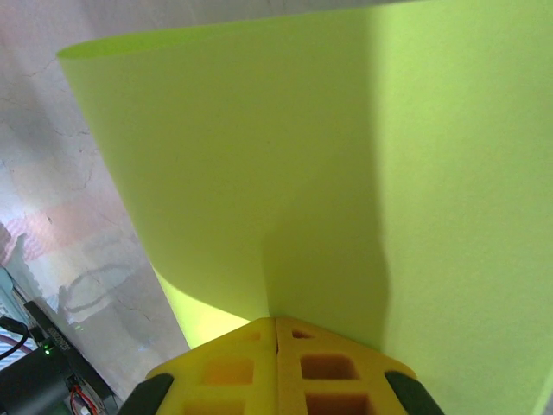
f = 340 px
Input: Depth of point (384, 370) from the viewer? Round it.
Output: 6 cm
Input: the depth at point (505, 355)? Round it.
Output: 6 cm
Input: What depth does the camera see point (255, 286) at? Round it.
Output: 9 cm
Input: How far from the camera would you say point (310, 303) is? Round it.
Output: 8 cm
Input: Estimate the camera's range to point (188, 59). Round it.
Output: 7 cm
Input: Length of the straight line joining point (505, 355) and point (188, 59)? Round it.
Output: 8 cm
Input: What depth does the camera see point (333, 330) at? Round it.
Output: 8 cm
